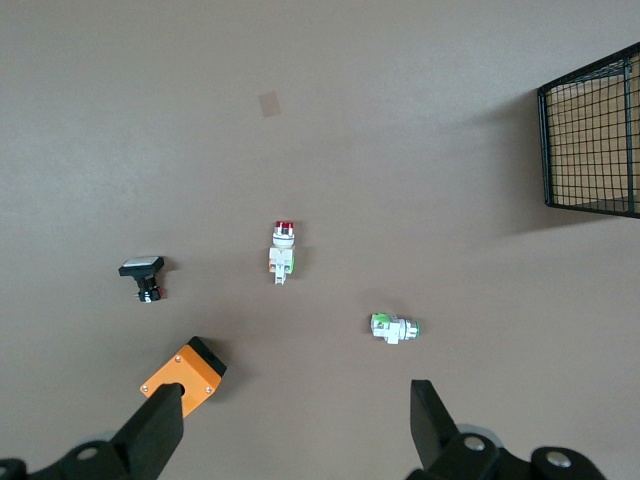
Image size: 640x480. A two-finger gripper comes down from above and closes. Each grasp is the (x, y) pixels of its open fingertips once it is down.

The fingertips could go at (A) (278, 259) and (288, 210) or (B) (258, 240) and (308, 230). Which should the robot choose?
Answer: B

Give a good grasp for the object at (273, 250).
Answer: [[265, 250], [301, 250]]

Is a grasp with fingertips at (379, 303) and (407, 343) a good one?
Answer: Yes

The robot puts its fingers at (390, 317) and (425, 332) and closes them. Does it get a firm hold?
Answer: No

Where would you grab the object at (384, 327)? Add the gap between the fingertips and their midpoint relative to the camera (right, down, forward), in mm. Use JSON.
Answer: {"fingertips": [[382, 346], [401, 302]], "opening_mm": 70, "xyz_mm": [97, 114, 548]}

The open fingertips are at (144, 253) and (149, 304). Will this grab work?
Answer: Yes

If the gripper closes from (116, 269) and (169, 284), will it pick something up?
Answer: Yes

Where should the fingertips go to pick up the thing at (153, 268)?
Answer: [[116, 273], [175, 273]]

